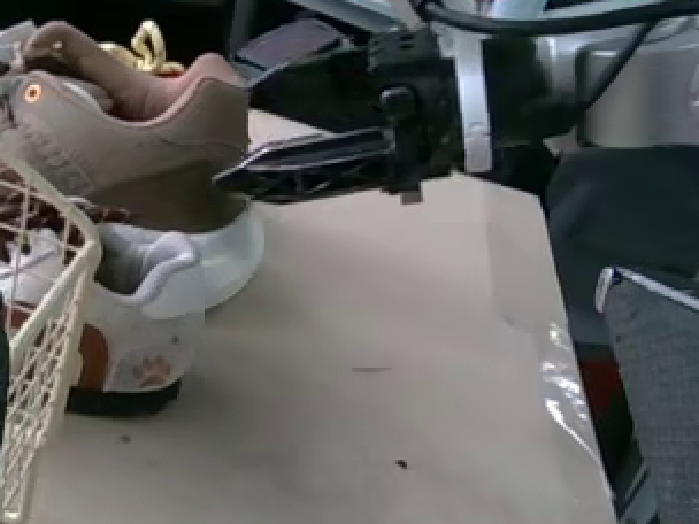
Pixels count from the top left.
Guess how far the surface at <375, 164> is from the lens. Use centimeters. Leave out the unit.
36.6

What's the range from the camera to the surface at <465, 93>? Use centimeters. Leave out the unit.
35.9

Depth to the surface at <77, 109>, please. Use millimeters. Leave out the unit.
364

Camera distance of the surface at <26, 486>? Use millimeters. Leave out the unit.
285

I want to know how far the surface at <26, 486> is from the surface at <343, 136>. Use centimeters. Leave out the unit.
18.1

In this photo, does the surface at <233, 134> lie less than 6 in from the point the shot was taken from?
No

